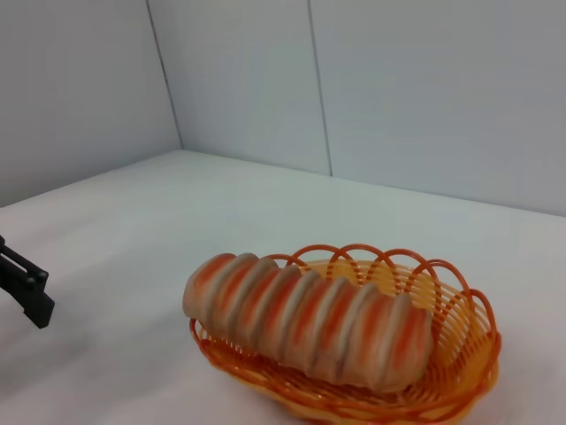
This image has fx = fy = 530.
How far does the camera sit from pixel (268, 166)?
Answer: About 79.5 cm
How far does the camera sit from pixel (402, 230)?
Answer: About 50.4 cm
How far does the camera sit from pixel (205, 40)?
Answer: About 82.5 cm
